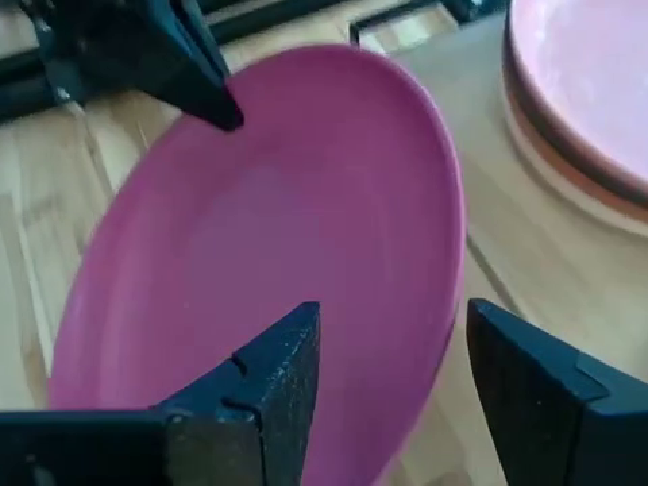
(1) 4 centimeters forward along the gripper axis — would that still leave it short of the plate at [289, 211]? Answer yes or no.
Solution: yes
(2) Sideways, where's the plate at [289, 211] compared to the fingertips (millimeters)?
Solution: Maybe 37 millimeters left.
